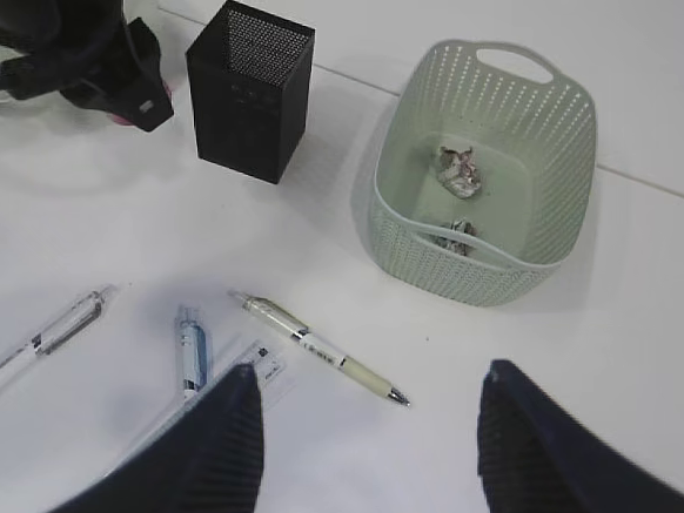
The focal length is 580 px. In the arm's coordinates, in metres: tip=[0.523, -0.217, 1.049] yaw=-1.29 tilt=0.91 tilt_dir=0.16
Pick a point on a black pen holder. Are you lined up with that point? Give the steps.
Black pen holder: at (250, 56)
Spot straight below the gripper: (293, 494)
Offset right in the image ≈ -0.053 m
Offset up in the image ≈ 0.329 m
Image right, in the arm's axes = (cos(yaw), sin(yaw)) = (cos(-1.29), sin(-1.29)) = (0.277, -0.961)
Image up, in the arm's axes = (-sin(yaw), cos(yaw)) = (0.961, 0.277)
Move = offset right × image right + offset up × image up = -0.053 × (0.277, -0.961) + 0.329 × (0.961, 0.277) = (0.301, 0.142) m
Goal = tip + move = (0.523, -0.217) + (0.301, 0.142) = (0.824, -0.075) m
Length of the move = √(0.301² + 0.142²) = 0.333 m
Lined up (within 0.02 m)? 0.333 ≥ 0.02, so no
